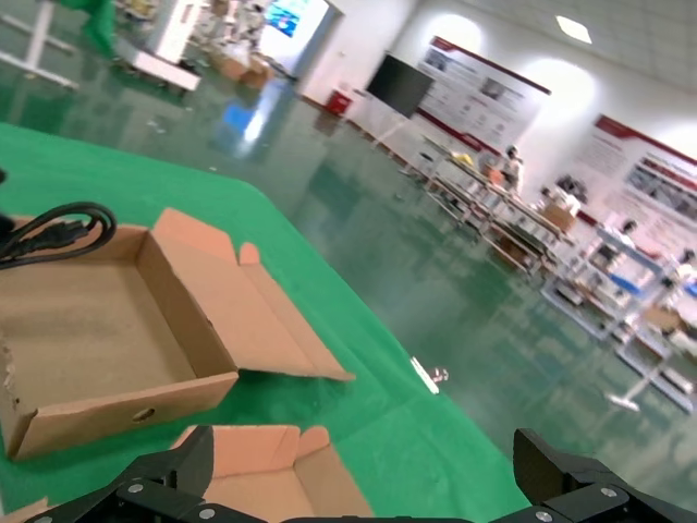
Tell me how far into the scene the spot at 493,161 sits, measured from the camera. [centimetres]
586 cm

i need the depth for the spot at 440,320
[centimetres]
282 cm

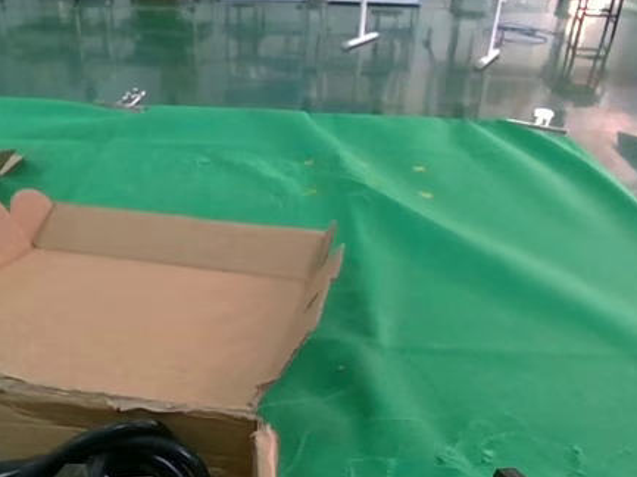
Tell me how far into the scene the spot at 314,296 sits, measured from the camera. [centimetres]
35 cm

i need the depth for the spot at 24,16
[centimetres]
415 cm

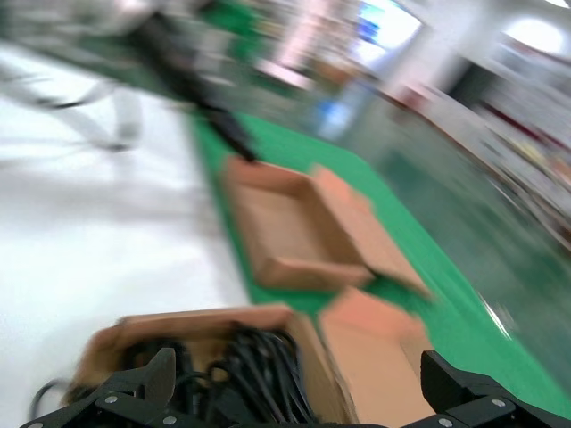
Tell me how far into the scene the spot at 138,213 sits, measured from the camera. [centimetres]
48 cm

i need the depth for the spot at 279,61
[centimetres]
463 cm

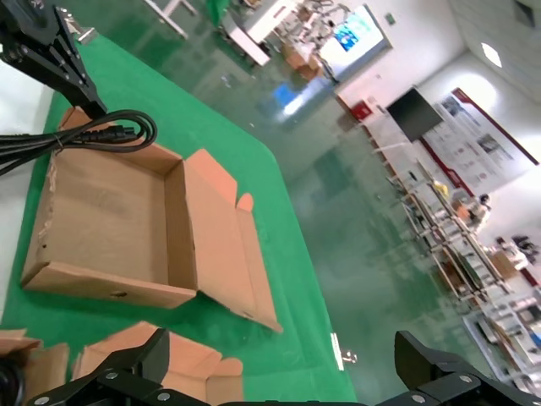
Tell me how far into the scene the spot at 168,23 sits, measured from the camera. [centimetres]
348 cm

i need the depth for the spot at 465,240
[centimetres]
490 cm

